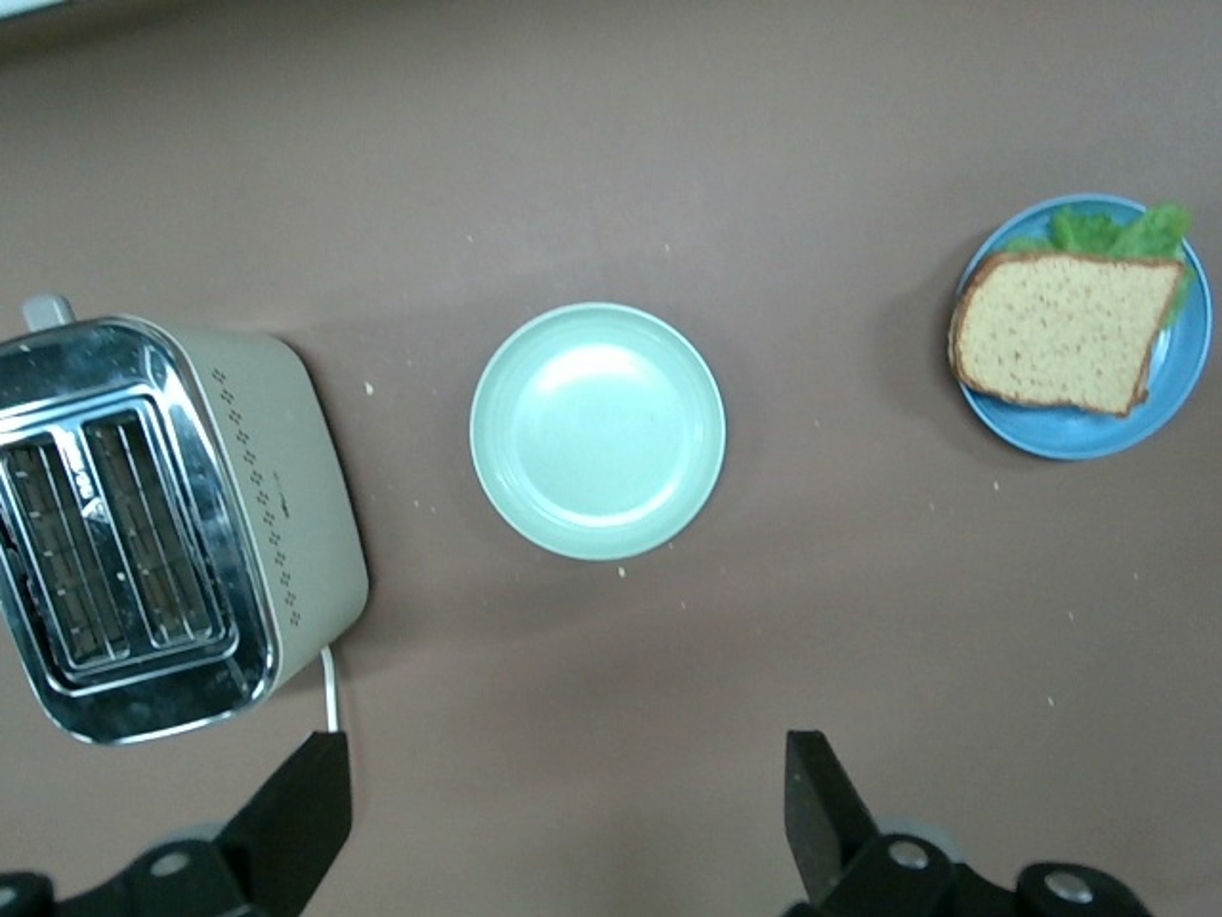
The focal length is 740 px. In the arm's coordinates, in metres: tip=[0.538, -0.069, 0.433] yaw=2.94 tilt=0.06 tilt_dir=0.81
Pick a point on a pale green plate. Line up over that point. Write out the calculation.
Pale green plate: at (596, 430)
Spot straight below the gripper: (622, 468)
Gap right in the picture ~ -0.020 m
Gap up in the picture ~ 0.030 m
Picture right, in the arm's axes = (cos(yaw), sin(yaw)) = (cos(2.94), sin(2.94)) = (-0.980, 0.200)
Picture up, in the arm's axes = (-sin(yaw), cos(yaw)) = (-0.200, -0.980)
Move = gap right * picture right + gap up * picture up = -0.020 * (-0.980, 0.200) + 0.030 * (-0.200, -0.980) = (0.014, -0.033) m
Target = tip + move = (0.538, -0.069) + (0.014, -0.033) = (0.552, -0.102) m
Length of the move = sqrt(0.014**2 + (-0.033)**2) = 0.036 m
Lined up before moving (within 0.02 m)? 0.036 >= 0.02, so no
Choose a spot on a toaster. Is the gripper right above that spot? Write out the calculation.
Toaster: at (163, 526)
Spot straight below the gripper: (622, 468)
Gap right in the picture ~ -0.267 m
Gap up in the picture ~ -0.008 m
Picture right, in the arm's axes = (cos(yaw), sin(yaw)) = (cos(2.94), sin(2.94)) = (-0.980, 0.200)
Picture up, in the arm's axes = (-sin(yaw), cos(yaw)) = (-0.200, -0.980)
Move = gap right * picture right + gap up * picture up = -0.267 * (-0.980, 0.200) + (-0.008) * (-0.200, -0.980) = (0.263, -0.046) m
Target = tip + move = (0.538, -0.069) + (0.263, -0.046) = (0.801, -0.115) m
Length of the move = sqrt(0.263**2 + (-0.046)**2) = 0.267 m
Lined up (within 0.02 m)? 0.267 >= 0.02, so no
